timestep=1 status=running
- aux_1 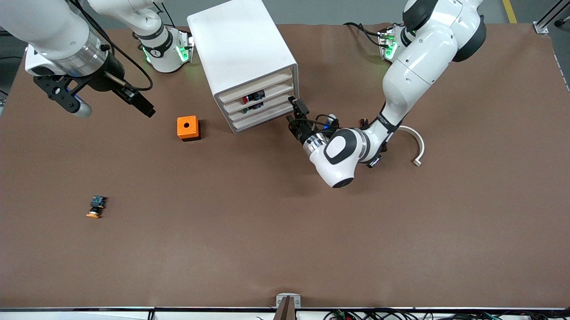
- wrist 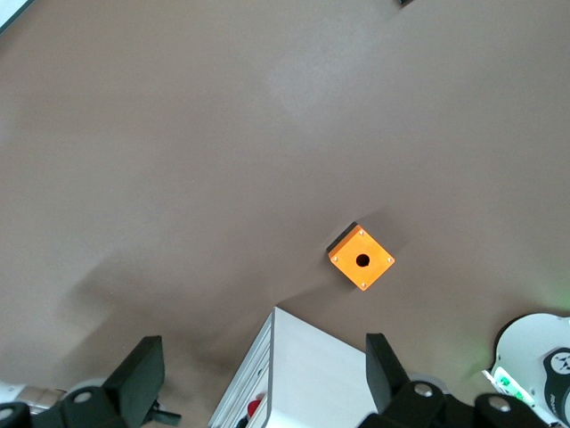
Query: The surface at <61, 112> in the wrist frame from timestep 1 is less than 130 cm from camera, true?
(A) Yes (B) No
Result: A
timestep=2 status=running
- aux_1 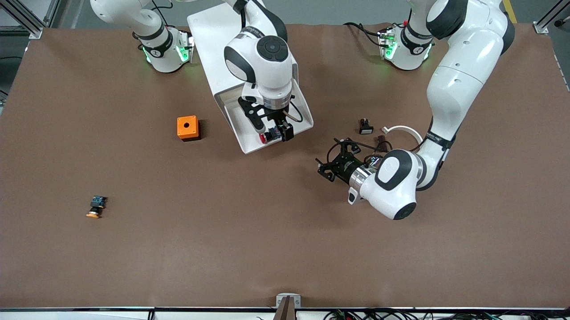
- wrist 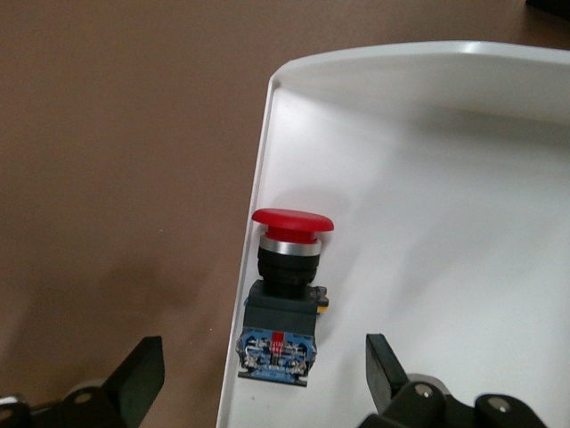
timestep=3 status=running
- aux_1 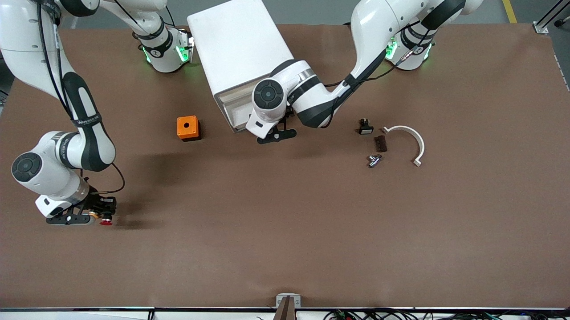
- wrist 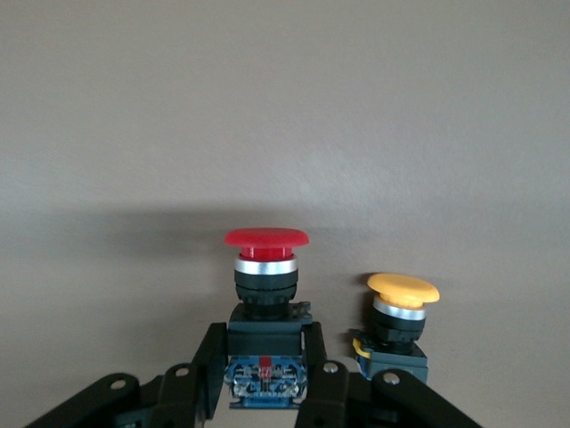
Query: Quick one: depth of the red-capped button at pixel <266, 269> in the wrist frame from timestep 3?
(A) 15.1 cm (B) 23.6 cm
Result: A
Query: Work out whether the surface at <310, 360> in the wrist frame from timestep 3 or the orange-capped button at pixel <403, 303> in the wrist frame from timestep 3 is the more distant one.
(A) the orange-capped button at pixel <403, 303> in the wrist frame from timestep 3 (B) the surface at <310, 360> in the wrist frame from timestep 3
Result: A
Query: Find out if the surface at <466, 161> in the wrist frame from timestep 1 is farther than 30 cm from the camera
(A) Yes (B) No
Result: A
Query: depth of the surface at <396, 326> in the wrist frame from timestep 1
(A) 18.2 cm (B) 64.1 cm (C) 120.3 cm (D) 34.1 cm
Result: B
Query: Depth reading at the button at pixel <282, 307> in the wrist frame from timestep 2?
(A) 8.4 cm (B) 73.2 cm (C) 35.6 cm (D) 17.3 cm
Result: D
